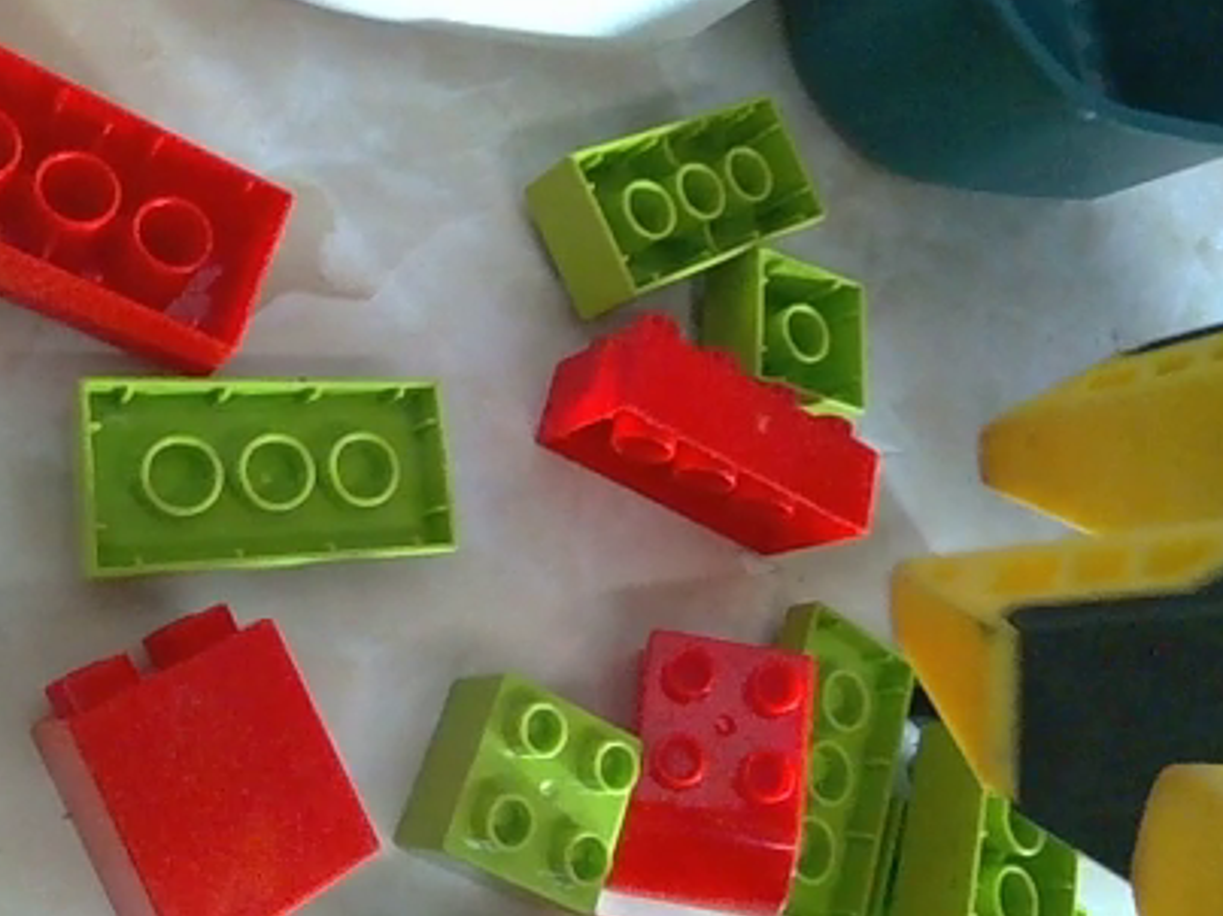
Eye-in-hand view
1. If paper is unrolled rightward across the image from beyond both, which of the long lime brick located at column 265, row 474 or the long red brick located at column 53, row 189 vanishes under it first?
the long red brick
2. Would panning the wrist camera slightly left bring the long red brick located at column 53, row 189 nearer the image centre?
yes
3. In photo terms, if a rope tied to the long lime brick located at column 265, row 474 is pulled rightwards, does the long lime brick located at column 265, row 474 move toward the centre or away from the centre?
toward the centre
